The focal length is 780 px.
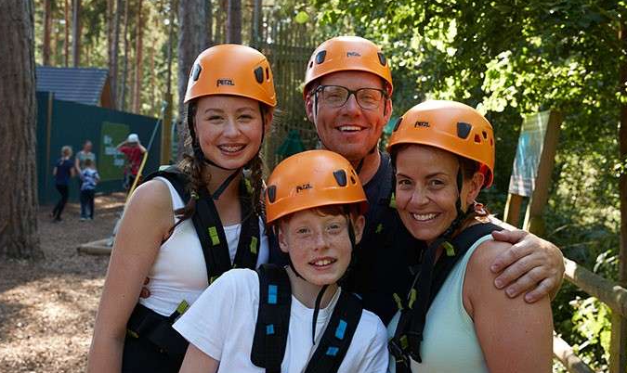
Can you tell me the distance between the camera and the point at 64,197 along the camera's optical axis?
17624 millimetres

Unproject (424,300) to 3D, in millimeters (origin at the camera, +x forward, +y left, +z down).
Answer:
(2390, -338, 346)

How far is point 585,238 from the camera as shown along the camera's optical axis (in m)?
9.59

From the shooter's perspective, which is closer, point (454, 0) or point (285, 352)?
point (285, 352)

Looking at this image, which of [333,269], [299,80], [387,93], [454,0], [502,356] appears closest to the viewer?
[502,356]

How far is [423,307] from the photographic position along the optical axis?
238 cm

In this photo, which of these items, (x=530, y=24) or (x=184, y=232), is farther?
(x=530, y=24)

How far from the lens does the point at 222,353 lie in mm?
2523

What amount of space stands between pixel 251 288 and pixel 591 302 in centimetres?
457

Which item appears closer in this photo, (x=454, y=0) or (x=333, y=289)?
(x=333, y=289)

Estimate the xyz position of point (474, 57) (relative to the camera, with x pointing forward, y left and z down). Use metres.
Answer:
(5.67, -1.16, -0.93)

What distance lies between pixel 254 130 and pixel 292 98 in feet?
34.9

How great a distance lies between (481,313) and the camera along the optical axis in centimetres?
226

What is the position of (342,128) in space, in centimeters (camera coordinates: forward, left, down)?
(317, -12, -24)

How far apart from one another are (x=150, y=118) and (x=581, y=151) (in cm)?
2369

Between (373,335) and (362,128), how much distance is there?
35.7 inches

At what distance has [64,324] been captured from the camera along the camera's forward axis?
8425 millimetres

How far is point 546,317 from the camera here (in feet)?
7.32

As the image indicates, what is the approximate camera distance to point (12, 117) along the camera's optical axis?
10750mm

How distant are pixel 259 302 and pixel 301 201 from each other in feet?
1.20

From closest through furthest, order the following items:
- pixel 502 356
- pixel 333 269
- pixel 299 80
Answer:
1. pixel 502 356
2. pixel 333 269
3. pixel 299 80

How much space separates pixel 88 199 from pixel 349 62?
643 inches

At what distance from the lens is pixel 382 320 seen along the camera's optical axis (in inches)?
111
